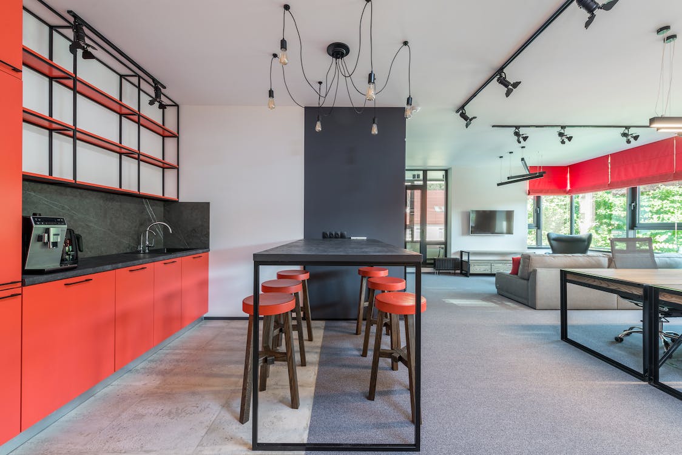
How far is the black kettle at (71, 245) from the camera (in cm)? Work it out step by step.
Edges: (72, 229), (65, 266)
Actual size ≈ 25.4 cm
Apparent size = √((72 - 65)² + (266 - 229)²) = 38 px
Focal length ≈ 270 px
Distance from the camera = focal length × actual size / apparent size = 270 × 25.4 / 38 = 180.5 cm
